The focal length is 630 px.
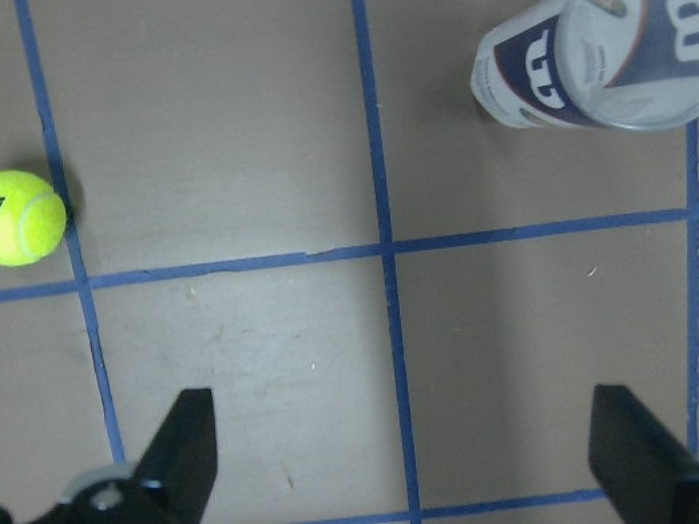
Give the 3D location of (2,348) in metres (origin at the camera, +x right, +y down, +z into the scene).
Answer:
(-0.275, 0.068, 0.499)

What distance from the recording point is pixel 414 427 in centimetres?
52.1

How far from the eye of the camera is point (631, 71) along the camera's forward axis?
320mm

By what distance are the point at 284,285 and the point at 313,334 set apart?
0.153 feet

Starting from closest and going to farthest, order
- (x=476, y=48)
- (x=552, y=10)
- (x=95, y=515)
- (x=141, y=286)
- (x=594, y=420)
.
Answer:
(x=95, y=515)
(x=594, y=420)
(x=552, y=10)
(x=476, y=48)
(x=141, y=286)

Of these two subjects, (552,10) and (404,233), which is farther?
(404,233)

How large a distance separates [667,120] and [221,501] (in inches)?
17.68

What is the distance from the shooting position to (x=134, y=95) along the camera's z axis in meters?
0.456

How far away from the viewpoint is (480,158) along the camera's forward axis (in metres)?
0.470

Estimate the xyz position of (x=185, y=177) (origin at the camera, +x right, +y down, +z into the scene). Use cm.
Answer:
(-12.3, -6.4, 47.0)

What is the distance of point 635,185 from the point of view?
18.78 inches

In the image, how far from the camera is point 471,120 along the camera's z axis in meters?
0.464

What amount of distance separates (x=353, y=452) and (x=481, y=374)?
4.91 inches

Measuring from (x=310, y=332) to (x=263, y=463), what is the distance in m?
0.122

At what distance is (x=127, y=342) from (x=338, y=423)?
182 mm

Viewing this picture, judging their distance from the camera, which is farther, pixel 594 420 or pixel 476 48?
pixel 476 48

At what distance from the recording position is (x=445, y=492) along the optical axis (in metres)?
0.536

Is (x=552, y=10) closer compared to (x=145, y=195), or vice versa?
(x=552, y=10)

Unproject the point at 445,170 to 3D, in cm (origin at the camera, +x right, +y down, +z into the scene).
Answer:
(7.3, -6.9, 47.2)

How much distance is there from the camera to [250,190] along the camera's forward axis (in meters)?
0.473

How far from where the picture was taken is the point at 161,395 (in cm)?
51.1

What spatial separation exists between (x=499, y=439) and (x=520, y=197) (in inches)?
8.01

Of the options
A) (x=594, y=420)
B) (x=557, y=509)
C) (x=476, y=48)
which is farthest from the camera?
(x=557, y=509)
